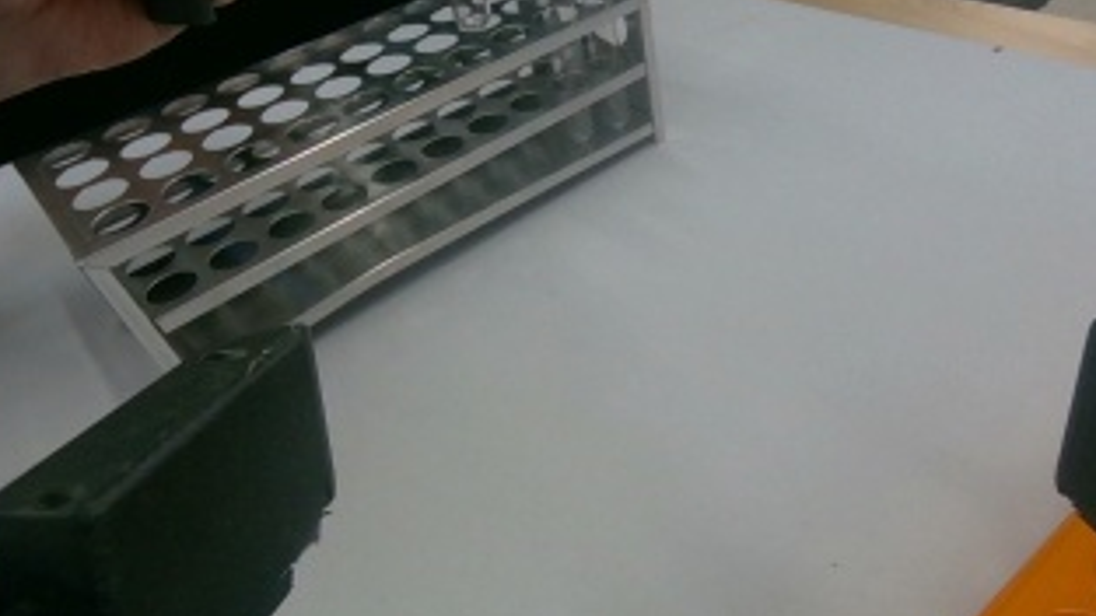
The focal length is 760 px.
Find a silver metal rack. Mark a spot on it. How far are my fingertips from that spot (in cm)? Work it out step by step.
Where the fingertips would meet: pixel (700, 401), depth ~ 11.2 cm
Silver metal rack: pixel (250, 162), depth ~ 26.7 cm
Forward = object depth - fingertip depth = 26.7 - 11.2 = 15.5 cm
Right of the fingertips ~ -14.6 cm
Down from the fingertips ~ -7.5 cm
Straight-line distance = sqrt(forward**2 + right**2 + down**2) = sqrt(15.5**2 + (-14.6)**2 + (-7.5)**2) = 22.6 cm
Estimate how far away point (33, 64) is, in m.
0.257
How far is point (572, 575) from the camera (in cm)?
21.4
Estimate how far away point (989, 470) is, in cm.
22.1
